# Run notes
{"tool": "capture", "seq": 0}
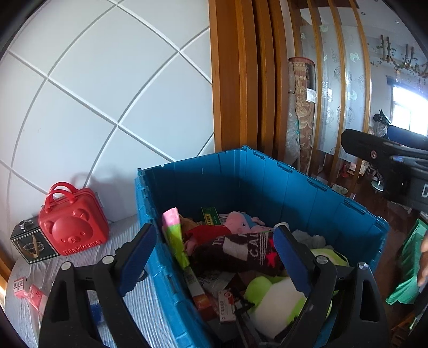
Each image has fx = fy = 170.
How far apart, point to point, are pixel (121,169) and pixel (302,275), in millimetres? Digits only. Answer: 687
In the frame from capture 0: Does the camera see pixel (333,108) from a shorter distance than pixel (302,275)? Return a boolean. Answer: false
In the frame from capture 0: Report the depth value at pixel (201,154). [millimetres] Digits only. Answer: 722
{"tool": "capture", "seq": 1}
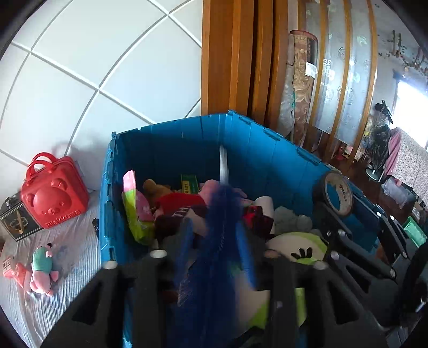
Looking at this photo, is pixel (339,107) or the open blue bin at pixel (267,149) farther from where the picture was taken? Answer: pixel (339,107)
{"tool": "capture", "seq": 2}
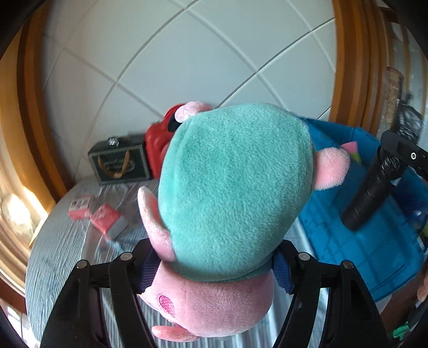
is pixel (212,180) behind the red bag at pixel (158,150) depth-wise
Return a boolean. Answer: false
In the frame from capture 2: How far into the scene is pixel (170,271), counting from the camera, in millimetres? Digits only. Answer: 91
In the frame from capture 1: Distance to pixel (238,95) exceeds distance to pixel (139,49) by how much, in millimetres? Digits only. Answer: 212
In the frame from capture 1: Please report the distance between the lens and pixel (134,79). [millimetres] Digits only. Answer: 453
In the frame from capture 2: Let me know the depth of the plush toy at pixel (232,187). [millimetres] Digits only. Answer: 71
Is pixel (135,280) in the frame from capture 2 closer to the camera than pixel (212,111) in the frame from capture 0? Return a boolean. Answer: true
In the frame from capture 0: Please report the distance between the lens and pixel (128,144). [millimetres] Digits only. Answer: 570
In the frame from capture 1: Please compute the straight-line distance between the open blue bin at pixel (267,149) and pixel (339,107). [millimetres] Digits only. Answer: 718
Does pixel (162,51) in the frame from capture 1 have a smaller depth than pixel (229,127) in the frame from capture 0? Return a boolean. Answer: true
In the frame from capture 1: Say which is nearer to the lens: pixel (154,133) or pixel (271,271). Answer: pixel (271,271)
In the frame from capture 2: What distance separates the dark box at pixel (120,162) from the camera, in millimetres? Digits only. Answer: 589
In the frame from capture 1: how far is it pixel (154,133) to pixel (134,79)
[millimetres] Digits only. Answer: 246
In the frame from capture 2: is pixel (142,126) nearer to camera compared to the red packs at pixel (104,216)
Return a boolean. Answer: false
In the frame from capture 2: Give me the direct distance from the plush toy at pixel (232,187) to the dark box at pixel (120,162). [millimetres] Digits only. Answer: 650
